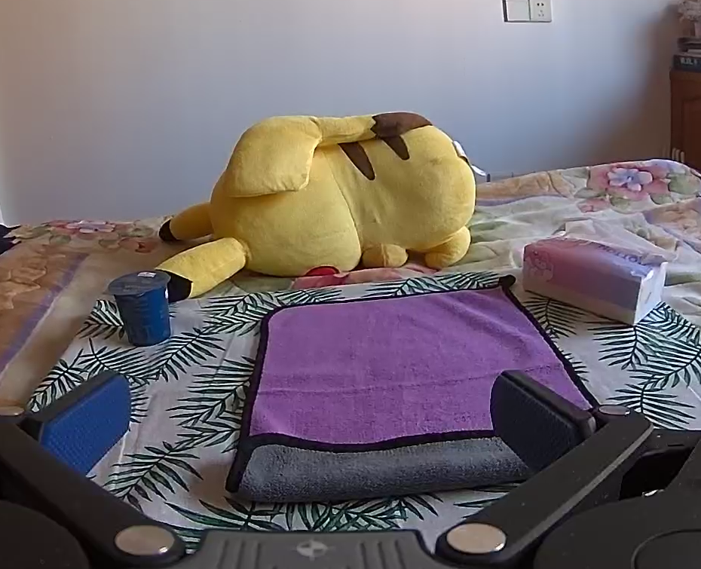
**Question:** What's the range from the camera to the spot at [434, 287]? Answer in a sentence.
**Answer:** The photo places the spot at [434, 287] at a depth of 26.7 in.

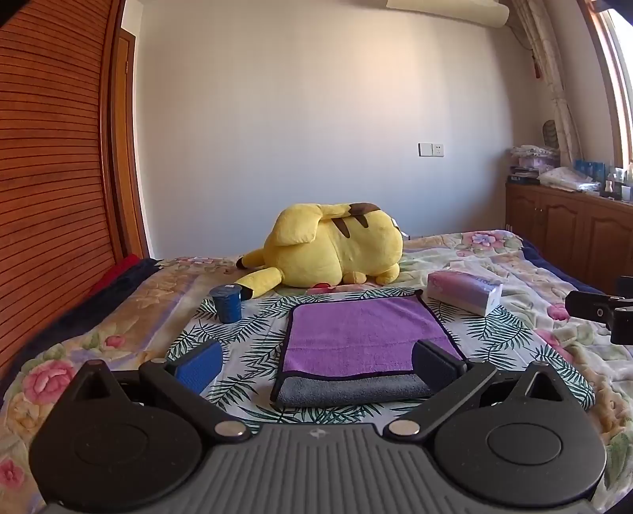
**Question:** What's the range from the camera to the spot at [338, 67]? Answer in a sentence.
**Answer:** The photo places the spot at [338, 67] at a depth of 57.9 in.

